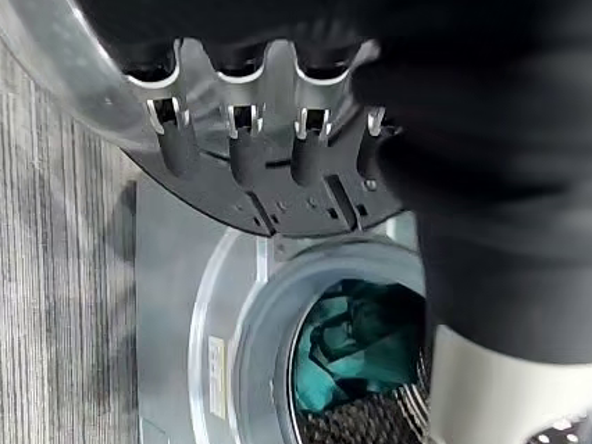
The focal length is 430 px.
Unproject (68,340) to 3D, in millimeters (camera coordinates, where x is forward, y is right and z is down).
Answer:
(577, -310, 163)

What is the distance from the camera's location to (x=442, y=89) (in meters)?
0.06

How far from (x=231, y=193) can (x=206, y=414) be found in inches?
11.79

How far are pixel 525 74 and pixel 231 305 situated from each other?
45.8 cm

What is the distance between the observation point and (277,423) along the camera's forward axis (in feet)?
1.59

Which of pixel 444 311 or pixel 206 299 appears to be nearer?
pixel 444 311

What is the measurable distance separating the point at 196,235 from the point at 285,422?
0.802 ft

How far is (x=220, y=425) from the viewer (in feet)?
1.61

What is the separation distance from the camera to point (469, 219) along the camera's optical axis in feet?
0.20

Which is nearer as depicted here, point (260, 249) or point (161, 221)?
point (260, 249)

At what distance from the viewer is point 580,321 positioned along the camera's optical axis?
0.06 metres

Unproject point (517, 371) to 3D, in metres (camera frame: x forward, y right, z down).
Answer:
(0.069, 0.036, 0.024)

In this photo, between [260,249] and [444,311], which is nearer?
[444,311]

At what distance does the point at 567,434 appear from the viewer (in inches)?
2.89

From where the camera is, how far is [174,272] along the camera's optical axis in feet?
1.81

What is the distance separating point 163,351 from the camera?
0.57 meters

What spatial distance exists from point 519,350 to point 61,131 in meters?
0.64
